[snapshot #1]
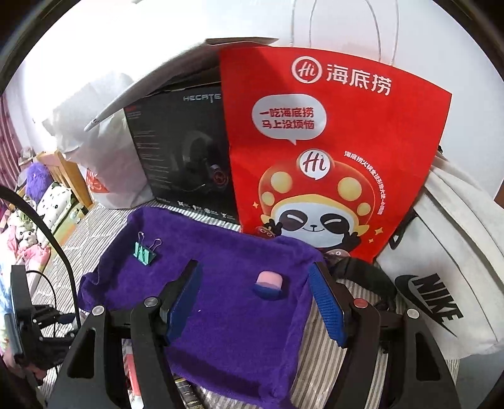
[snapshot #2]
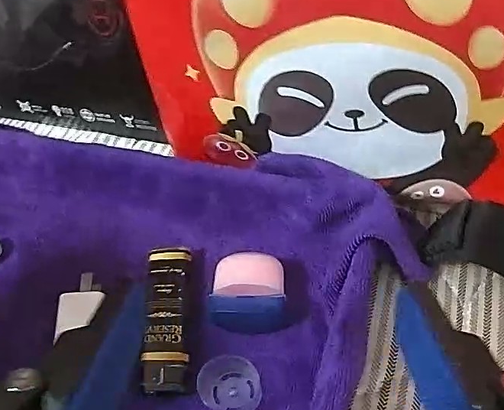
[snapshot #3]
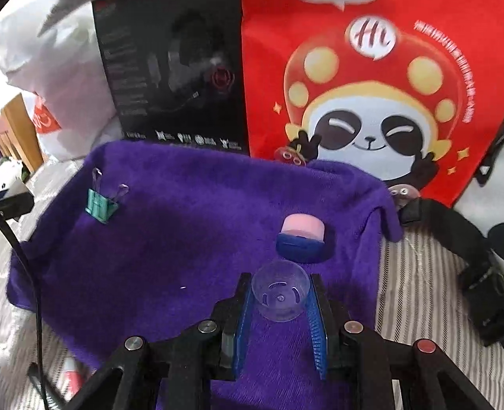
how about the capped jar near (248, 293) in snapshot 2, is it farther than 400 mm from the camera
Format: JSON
{"estimate": false}
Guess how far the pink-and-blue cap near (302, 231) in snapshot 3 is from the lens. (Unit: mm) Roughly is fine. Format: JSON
{"estimate_mm": 180}
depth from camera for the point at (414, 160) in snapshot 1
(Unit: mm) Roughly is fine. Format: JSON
{"estimate_mm": 141}
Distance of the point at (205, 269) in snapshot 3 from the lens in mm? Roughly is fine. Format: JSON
{"estimate_mm": 184}
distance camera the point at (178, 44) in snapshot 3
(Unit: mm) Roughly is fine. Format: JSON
{"estimate_mm": 197}
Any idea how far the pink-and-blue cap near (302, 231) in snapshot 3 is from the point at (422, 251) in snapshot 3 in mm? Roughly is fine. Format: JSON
{"estimate_mm": 121}
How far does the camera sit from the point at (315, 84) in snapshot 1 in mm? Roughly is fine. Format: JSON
{"estimate_mm": 139}
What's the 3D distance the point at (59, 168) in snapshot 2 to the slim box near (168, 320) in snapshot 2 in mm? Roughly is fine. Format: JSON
{"estimate_mm": 122}
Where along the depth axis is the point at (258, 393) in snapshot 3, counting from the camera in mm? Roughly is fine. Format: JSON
{"estimate_mm": 120}
